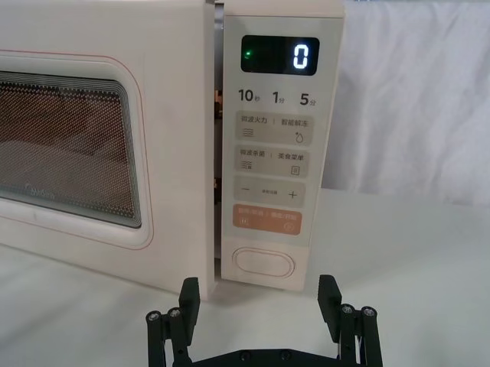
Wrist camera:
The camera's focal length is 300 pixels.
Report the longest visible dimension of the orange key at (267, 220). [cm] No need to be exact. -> 6
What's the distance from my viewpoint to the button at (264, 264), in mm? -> 282
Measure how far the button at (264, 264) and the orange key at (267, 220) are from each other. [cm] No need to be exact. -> 5
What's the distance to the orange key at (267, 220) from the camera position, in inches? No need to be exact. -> 10
